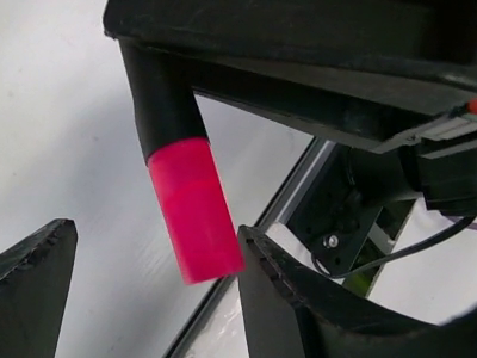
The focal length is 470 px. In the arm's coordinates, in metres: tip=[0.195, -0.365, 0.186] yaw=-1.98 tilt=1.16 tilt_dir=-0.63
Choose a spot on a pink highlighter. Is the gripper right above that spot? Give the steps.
Pink highlighter: at (175, 146)
Where the gripper would land: (152, 233)
Gap right in the image ≈ -0.014 m, ignoring height (the point only appears right of the landing spot because of the viewpoint)
Gap up in the image ≈ 0.016 m
Image right, in the arm's axes = (cos(yaw), sin(yaw)) = (cos(-1.98), sin(-1.98)) = (-0.398, -0.917)
Image up, in the arm's axes = (-sin(yaw), cos(yaw)) = (0.917, -0.398)
Move = gap right × image right + gap up × image up = -0.014 × (-0.398, -0.917) + 0.016 × (0.917, -0.398) = (0.020, 0.006) m
Goal = tip + move = (0.195, -0.365) + (0.020, 0.006) = (0.215, -0.359) m
Distance to move = √(0.020² + 0.006²) = 0.021 m
Lined up (within 0.02 m)? 0.021 ≥ 0.02, so no
